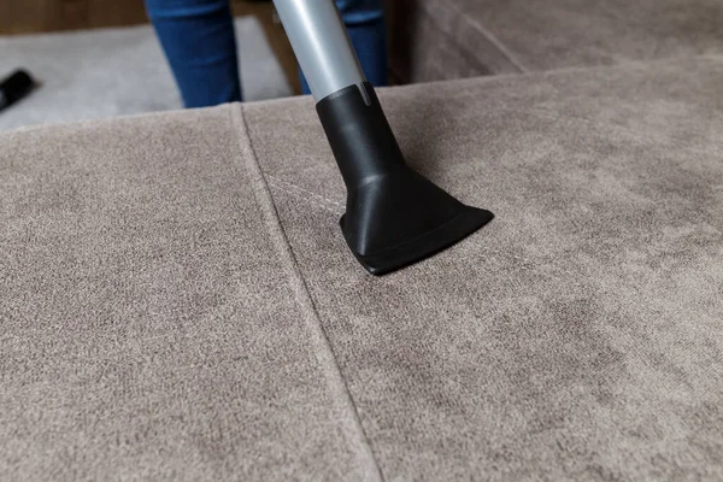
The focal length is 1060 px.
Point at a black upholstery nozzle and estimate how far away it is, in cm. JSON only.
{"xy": [387, 189], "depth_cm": 71.0}
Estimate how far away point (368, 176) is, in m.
0.713
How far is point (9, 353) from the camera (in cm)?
62.4
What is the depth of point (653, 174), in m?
0.793
